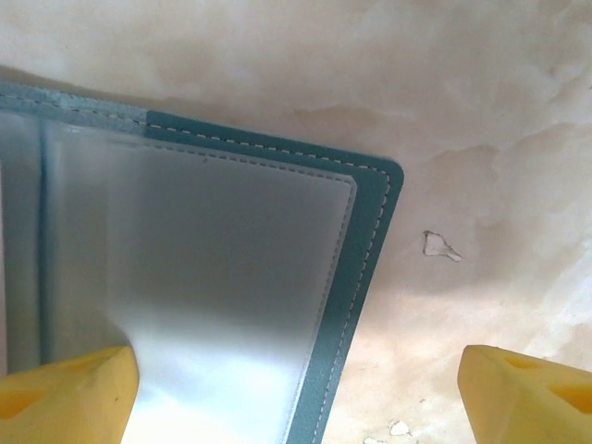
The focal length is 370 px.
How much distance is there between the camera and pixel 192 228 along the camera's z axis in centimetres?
8.6

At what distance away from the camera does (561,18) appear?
0.292ft

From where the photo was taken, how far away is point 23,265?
3.17 inches

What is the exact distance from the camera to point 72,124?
7.3cm

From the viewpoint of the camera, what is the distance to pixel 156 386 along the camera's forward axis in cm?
10.0

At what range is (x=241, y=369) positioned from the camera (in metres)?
0.104

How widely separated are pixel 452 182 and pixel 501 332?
6.2cm

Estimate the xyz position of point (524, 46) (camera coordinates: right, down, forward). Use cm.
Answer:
(5.7, -4.5, 9.0)

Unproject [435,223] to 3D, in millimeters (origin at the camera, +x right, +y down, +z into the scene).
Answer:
(39, -1, 103)

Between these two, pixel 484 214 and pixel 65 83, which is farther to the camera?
pixel 484 214

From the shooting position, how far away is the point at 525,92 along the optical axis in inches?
3.71

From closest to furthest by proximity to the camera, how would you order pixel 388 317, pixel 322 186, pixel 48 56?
pixel 48 56, pixel 322 186, pixel 388 317

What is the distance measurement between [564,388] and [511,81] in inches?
2.84

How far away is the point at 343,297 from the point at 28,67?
0.089m

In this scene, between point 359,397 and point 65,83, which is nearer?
point 65,83

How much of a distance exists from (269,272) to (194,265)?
1.9 centimetres

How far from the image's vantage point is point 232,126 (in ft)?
0.267

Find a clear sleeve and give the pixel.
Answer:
(213, 277)
